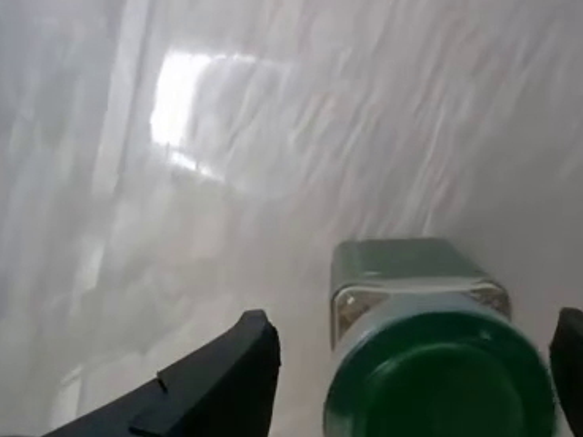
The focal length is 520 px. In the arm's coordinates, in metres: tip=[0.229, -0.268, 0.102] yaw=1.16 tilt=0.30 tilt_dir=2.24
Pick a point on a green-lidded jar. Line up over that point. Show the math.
Green-lidded jar: pixel (433, 390)
Where the gripper would land: (413, 338)
Offset right in the picture ≈ 0.000 m
Offset up in the picture ≈ -0.004 m
Picture right, in the arm's axes = (cos(yaw), sin(yaw)) = (cos(1.16), sin(1.16)) = (0.399, 0.917)
Picture up, in the arm's axes = (-sin(yaw), cos(yaw)) = (-0.917, 0.399)
Move = offset right · picture right + offset up · picture up = 0.000 · (0.399, 0.917) + (-0.004) · (-0.917, 0.399) = (0.004, -0.002) m
Target = tip + move = (0.229, -0.268) + (0.004, -0.002) = (0.233, -0.270) m
Distance to move = √(0.004² + (-0.002)²) = 0.004 m
Lined up before the move (within 0.02 m)? 0.004 < 0.02, so yes
